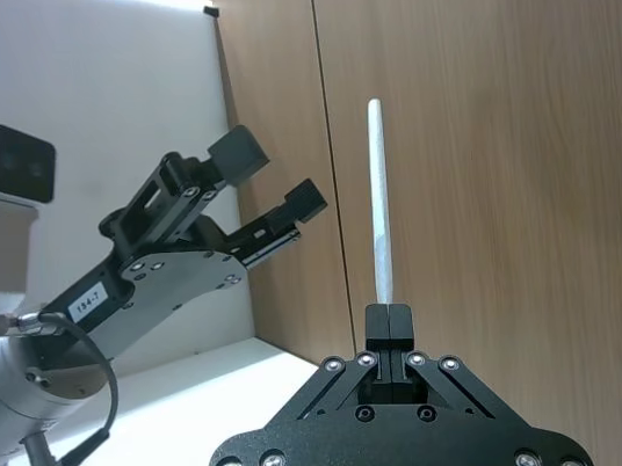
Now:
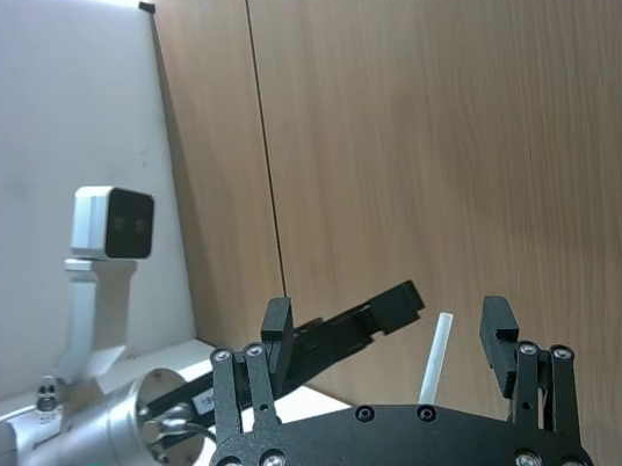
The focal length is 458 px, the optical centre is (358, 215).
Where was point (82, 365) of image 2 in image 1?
moved
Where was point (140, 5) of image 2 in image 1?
[205, 9]
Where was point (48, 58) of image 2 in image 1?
[120, 63]
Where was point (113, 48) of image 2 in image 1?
[179, 52]
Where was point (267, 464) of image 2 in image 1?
on the gripper
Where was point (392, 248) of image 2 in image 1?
[466, 252]
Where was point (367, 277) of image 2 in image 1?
[437, 281]
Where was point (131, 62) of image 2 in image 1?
[196, 65]
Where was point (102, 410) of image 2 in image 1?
moved
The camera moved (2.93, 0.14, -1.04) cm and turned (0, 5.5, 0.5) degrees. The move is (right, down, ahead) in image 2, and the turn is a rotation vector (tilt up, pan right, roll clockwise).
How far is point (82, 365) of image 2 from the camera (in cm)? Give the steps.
Match in image 1: it moved, so can't triangulate
Depth by eye ≈ 27.1 cm
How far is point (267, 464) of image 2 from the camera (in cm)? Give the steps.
Match in image 1: it moves with the camera, so can't triangulate
Depth by eye ≈ 10.8 cm
